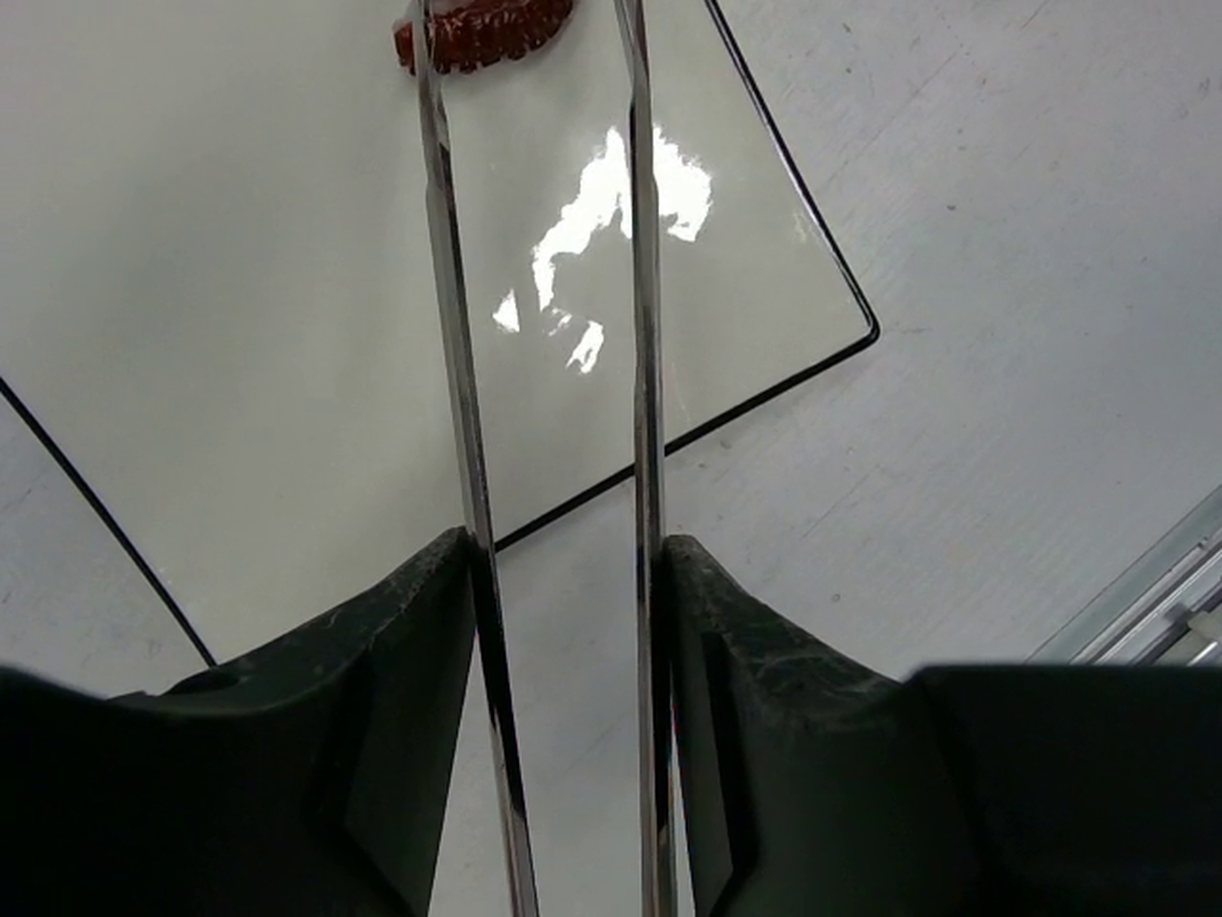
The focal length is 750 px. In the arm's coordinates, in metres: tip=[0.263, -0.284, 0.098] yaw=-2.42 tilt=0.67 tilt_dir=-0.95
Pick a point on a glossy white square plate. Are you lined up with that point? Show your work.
Glossy white square plate: at (222, 335)
Spot straight below the gripper: (561, 469)
Error right in the picture ≈ -0.095 m
Error up in the picture ≈ 0.039 m
Picture right, in the arm's axes = (cos(yaw), sin(yaw)) = (cos(-2.42), sin(-2.42)) = (-0.751, -0.661)
Picture up, in the arm's axes = (-sin(yaw), cos(yaw)) = (0.661, -0.751)
Move = error right × picture right + error up × picture up = -0.095 × (-0.751, -0.661) + 0.039 × (0.661, -0.751) = (0.097, 0.034) m
Target = tip + move = (0.263, -0.284) + (0.097, 0.034) = (0.360, -0.250) m
Length of the move = √(0.097² + 0.034²) = 0.103 m
Lined up (within 0.02 m)? 0.103 ≥ 0.02, so no
